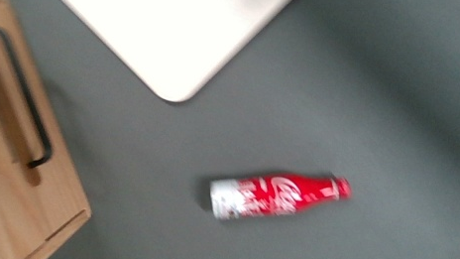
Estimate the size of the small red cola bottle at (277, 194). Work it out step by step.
Actual size ≈ 19.3 cm
Edges: (211, 200), (350, 188)
Size in the image = √((350 − 211)² + (200 − 188)²) = 140 px
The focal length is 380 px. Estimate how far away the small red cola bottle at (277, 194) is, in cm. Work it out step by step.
Depth = focal length × actual size / size in the image = 380 × 19.3 / 140 = 52.4 cm
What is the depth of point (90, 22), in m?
0.551
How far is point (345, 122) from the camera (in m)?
0.549
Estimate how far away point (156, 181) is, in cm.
57.7
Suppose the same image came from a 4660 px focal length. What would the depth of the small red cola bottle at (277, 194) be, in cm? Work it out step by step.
Depth = focal length × actual size / size in the image = 4660 × 19.3 / 140 = 642.4 cm
